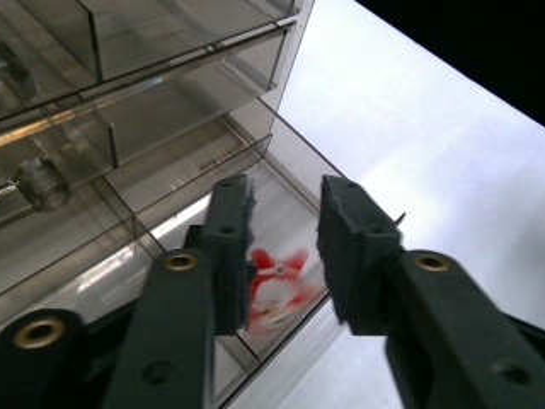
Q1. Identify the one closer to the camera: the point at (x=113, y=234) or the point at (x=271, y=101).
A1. Going with the point at (x=113, y=234).

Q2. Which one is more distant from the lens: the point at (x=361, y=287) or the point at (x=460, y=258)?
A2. The point at (x=460, y=258), it's more distant.

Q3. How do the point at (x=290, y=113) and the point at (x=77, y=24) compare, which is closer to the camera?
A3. The point at (x=77, y=24), it seems.

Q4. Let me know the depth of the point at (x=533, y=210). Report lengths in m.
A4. Its depth is about 0.216 m.

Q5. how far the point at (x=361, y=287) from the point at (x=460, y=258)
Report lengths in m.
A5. Close to 0.127 m.

